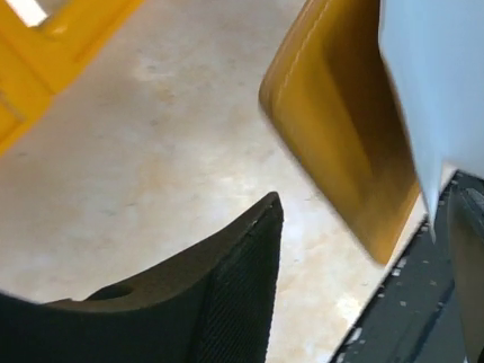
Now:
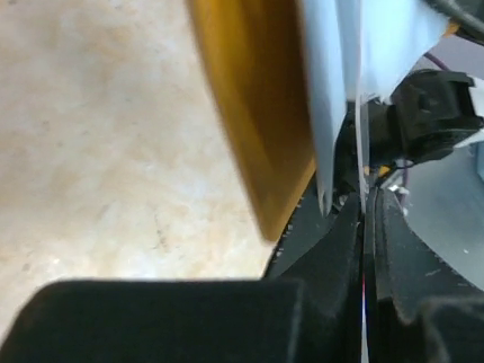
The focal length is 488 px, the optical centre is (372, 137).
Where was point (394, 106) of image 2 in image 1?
out of view
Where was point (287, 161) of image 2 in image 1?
moved
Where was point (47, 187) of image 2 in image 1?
[224, 124]
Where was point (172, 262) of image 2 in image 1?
[321, 217]
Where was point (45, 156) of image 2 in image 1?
[226, 93]
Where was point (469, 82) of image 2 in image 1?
out of view
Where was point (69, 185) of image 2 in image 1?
[242, 125]
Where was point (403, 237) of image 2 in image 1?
on the gripper
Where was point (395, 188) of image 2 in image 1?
out of view
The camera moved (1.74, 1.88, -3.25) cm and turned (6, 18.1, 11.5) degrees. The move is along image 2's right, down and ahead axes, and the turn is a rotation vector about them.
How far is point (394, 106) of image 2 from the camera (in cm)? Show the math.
Match in image 1: out of view, so can't triangulate
Depth by eye ≈ 51.2 cm
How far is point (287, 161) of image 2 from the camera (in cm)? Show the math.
Match in image 1: it moved, so can't triangulate
Depth by eye ≈ 16.3 cm
